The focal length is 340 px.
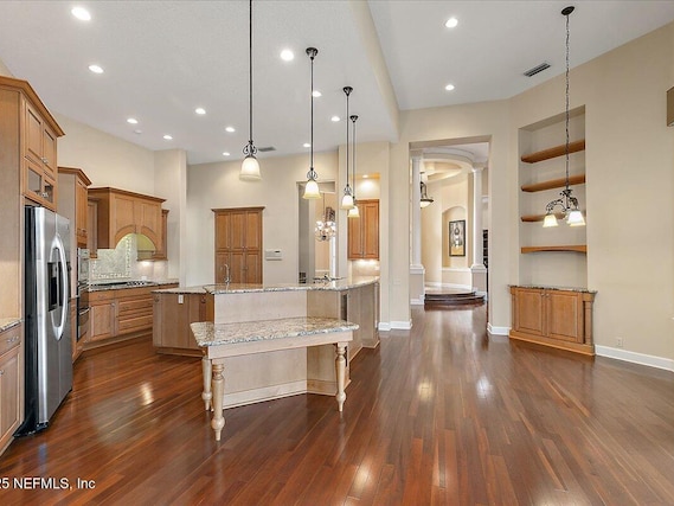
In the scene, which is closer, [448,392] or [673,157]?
[448,392]

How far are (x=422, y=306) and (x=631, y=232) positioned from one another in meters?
5.72

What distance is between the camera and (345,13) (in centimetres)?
307

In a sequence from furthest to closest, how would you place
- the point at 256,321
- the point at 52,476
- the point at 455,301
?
the point at 455,301 > the point at 256,321 > the point at 52,476

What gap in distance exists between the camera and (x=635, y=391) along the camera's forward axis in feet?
11.1

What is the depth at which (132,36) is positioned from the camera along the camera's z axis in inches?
139

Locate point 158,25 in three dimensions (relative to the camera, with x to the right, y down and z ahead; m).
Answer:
(-1.73, -2.20, 3.35)

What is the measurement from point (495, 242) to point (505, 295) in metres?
0.95

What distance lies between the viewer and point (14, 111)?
267 centimetres

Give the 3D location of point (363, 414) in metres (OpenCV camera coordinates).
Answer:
(0.23, 1.41, 2.98)

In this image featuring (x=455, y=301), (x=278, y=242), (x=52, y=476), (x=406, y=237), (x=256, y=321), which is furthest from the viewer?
(x=455, y=301)

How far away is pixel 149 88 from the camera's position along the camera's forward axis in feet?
15.3

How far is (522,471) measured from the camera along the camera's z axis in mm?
2143

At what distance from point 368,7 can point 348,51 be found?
654mm

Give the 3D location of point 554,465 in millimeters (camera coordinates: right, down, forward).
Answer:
(1424, 1384, 2204)

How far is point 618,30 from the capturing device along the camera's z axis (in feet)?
13.8

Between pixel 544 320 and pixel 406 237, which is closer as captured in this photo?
pixel 544 320

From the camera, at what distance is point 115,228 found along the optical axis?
5.95 m

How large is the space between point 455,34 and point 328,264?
358 inches

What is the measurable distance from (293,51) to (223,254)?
541 centimetres

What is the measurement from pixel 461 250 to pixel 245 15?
11072 millimetres

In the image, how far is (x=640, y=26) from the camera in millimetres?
4119

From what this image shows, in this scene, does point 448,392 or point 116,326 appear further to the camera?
point 116,326
